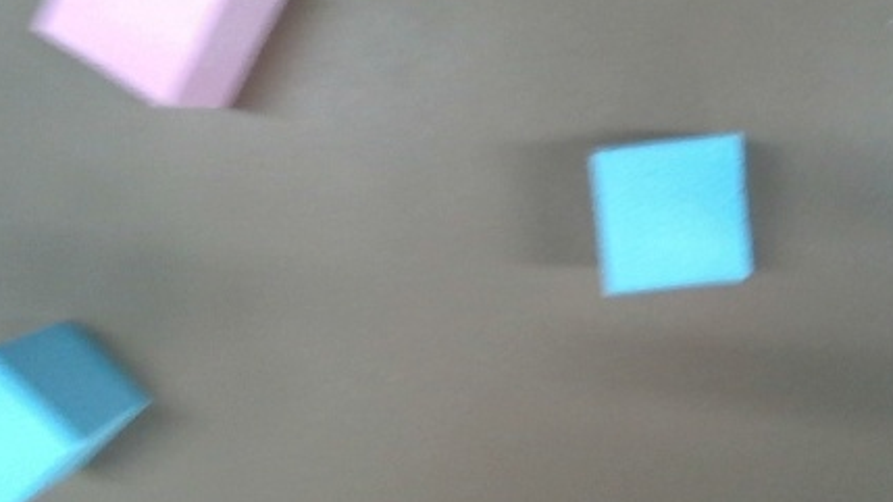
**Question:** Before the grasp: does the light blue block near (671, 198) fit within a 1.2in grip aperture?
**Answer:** no

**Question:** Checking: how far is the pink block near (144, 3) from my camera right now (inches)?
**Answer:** 12.8in

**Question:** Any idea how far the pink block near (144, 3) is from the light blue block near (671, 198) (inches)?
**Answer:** 9.0in

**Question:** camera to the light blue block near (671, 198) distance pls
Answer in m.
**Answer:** 0.330m

